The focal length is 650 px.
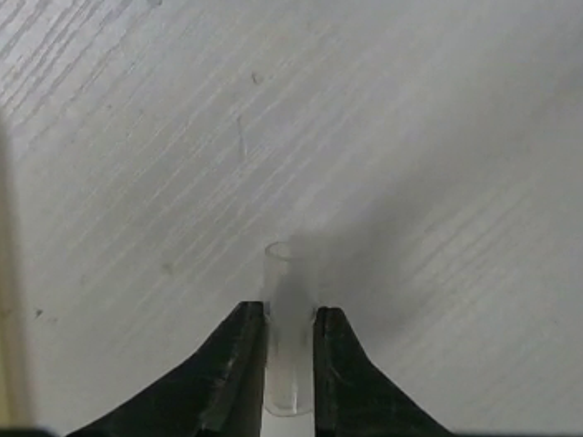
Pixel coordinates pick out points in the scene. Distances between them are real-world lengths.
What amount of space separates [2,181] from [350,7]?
0.280ft

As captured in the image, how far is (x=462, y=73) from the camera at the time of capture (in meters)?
0.134

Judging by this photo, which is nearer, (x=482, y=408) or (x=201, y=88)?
(x=201, y=88)

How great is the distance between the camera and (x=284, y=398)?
157 mm

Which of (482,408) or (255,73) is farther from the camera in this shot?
(482,408)

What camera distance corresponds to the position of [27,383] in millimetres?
163

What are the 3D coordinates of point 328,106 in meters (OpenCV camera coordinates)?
(0.008, -0.023, 0.138)

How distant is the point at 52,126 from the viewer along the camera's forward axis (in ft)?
0.467

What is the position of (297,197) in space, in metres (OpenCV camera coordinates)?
(0.001, -0.005, 0.144)

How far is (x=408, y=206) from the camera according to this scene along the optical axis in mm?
143

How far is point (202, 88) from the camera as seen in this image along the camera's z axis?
13.8 cm

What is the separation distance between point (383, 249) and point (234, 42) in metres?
0.055

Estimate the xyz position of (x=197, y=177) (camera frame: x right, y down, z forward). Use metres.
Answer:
(-0.021, -0.009, 0.144)

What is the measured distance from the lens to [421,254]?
5.78 inches

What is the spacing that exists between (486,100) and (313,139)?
37 millimetres

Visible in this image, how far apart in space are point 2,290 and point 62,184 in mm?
32

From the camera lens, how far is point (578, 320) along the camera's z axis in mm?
150

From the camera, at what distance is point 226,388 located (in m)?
0.093

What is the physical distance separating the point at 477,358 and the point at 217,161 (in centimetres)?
7.8

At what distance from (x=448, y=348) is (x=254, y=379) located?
0.199ft
